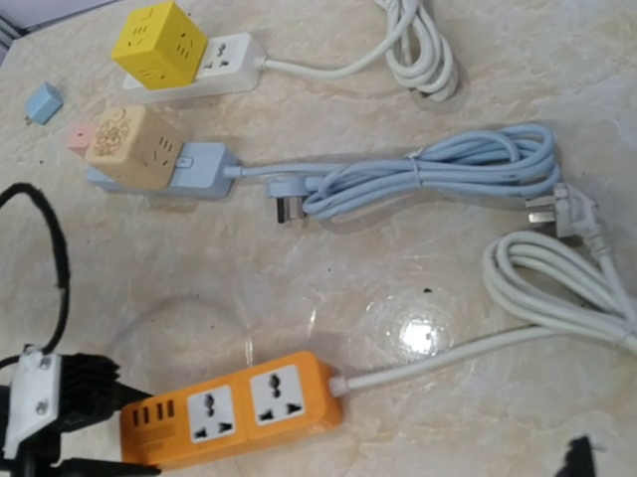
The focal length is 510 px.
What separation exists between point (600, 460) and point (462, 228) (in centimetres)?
17.5

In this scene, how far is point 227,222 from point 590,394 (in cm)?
30.7

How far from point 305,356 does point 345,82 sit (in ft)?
0.80

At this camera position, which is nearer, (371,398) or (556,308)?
(556,308)

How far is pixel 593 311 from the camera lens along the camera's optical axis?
0.897ft

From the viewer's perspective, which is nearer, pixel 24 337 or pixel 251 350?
pixel 251 350

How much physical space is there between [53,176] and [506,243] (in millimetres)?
513

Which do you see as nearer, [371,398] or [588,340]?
[588,340]

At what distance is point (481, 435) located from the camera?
293 mm

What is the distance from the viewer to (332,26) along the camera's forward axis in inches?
18.33

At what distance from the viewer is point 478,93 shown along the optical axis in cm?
37.7

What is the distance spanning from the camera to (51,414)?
23.3 centimetres

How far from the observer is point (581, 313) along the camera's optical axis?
27.0cm

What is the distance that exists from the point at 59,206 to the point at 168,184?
7.69 inches

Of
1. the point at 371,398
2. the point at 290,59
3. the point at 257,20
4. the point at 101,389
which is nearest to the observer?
the point at 101,389

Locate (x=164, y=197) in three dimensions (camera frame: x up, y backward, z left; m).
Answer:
(0.040, -0.475, 0.142)

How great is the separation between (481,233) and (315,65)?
0.23m

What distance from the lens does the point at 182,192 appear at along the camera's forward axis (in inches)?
17.49

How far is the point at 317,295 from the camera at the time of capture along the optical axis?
0.37 m

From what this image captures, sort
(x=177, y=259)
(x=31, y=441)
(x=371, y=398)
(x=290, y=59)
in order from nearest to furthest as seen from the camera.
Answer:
(x=31, y=441), (x=371, y=398), (x=177, y=259), (x=290, y=59)

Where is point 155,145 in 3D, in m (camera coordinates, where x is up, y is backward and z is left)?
(0.079, -0.413, 0.133)

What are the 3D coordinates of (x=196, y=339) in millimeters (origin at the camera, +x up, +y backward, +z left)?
(-82, -403, 95)

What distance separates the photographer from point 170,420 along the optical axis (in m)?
0.33
